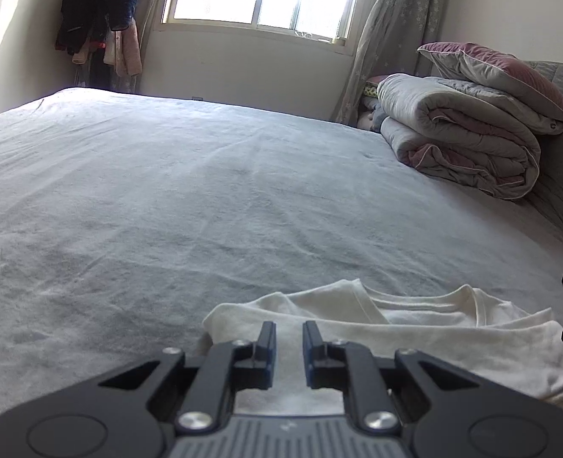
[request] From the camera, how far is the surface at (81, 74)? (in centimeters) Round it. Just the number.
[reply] 181
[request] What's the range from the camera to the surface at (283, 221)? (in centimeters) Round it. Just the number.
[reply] 39
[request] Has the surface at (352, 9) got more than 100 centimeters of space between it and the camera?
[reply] Yes
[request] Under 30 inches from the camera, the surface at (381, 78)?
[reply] No
